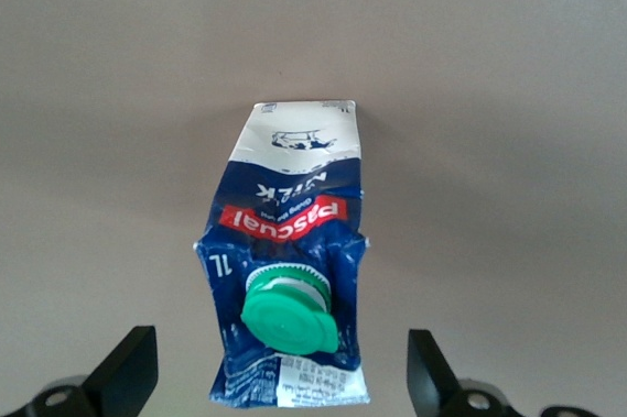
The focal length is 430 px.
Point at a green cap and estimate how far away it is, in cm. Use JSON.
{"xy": [285, 315], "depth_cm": 14.2}
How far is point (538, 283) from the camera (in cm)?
37.9
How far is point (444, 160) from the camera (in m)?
0.330
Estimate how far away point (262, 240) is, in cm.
16.3
